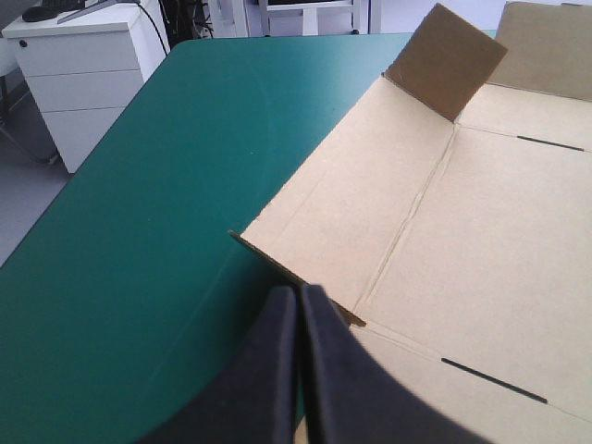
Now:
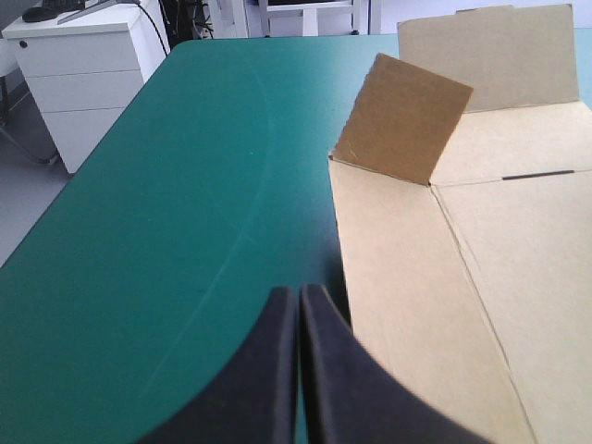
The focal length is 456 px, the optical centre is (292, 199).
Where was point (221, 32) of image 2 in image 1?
[221, 32]
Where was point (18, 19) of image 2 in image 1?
[18, 19]
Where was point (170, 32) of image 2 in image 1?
[170, 32]
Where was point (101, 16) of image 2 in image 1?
[100, 15]
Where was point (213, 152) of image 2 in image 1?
[213, 151]
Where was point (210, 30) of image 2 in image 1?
[210, 30]
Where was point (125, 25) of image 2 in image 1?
[125, 24]
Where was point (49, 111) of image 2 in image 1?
[49, 111]
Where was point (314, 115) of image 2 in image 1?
[314, 114]
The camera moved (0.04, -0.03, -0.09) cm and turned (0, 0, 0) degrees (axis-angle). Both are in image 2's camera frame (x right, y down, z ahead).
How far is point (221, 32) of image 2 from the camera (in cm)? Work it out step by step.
In image 1: (221, 32)
Lens distortion: small
Without the rotation = (221, 32) rotated by (0, 0, 0) degrees = (221, 32)
Parallax in x = 221 − 221 = 0 px, too small to triangulate
Estimated depth ≈ 234.0 cm
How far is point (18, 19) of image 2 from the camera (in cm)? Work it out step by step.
In image 1: (18, 19)
Lens distortion: small
Without the rotation = (18, 19) rotated by (0, 0, 0) degrees = (18, 19)
Parallax in x = 18 − 18 = 0 px, too small to triangulate
Estimated depth ≈ 159.2 cm
